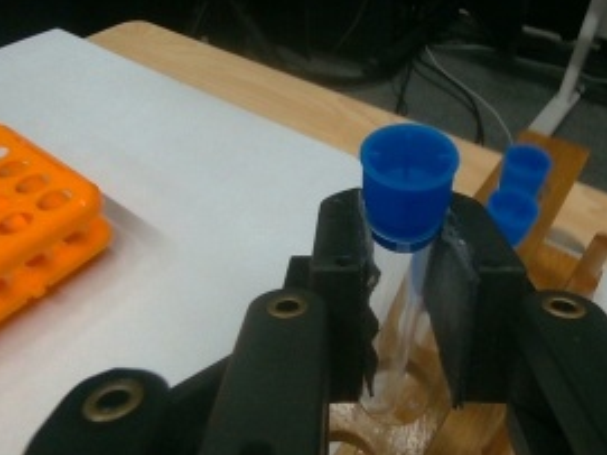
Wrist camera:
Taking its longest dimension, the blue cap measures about 2 centimeters.
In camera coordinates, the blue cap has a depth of 7 centimeters.
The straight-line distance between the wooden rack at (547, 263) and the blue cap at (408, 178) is 24 centimeters.
